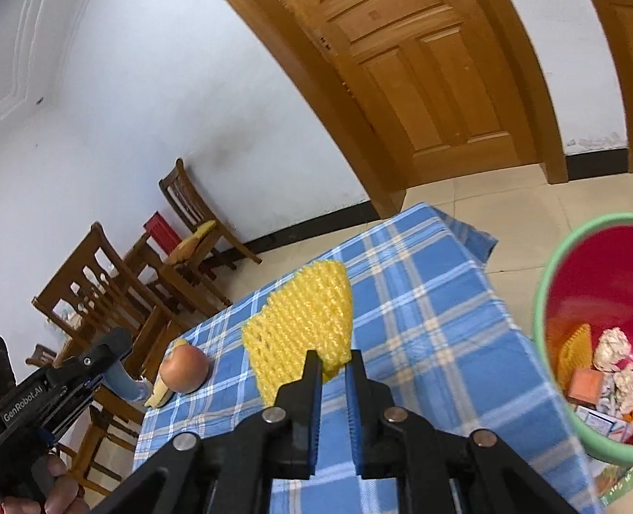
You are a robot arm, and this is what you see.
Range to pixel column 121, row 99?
4.8 feet
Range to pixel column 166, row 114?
4.9 feet
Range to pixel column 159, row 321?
3.6 feet
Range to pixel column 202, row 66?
3.9 feet
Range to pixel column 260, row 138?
4.7 feet
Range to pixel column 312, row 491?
0.6 feet
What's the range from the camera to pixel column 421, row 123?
4.2 feet
